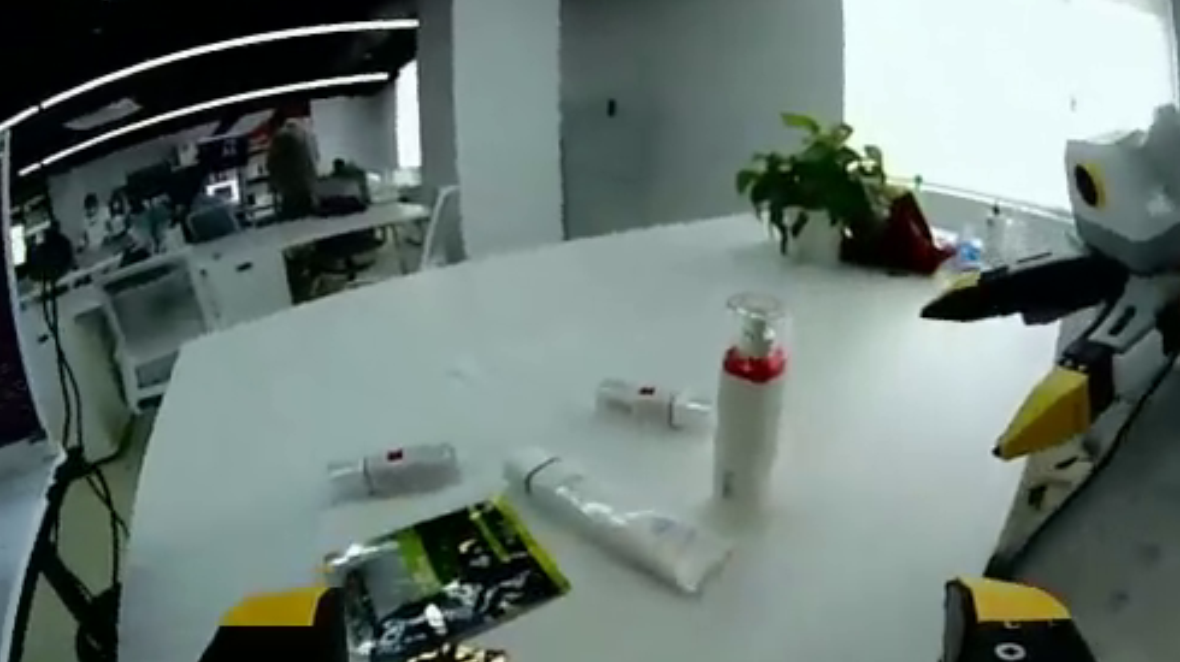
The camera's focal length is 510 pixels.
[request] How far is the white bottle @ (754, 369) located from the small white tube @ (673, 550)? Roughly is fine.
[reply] approx. 14cm
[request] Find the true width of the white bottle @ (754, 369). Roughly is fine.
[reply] approx. 4cm
